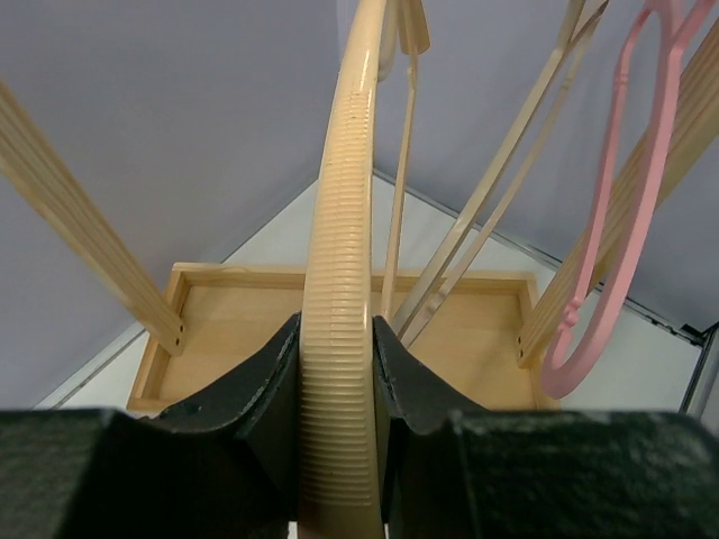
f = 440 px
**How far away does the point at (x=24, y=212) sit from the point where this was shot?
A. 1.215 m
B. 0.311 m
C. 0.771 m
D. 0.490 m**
D. 0.490 m

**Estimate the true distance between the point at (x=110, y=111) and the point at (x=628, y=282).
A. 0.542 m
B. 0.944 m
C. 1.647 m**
A. 0.542 m

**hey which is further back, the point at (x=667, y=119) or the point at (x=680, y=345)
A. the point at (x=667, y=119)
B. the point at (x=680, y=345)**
B. the point at (x=680, y=345)

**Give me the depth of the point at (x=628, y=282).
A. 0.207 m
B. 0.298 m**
A. 0.207 m

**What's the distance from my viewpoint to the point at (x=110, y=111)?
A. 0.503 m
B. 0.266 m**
A. 0.503 m

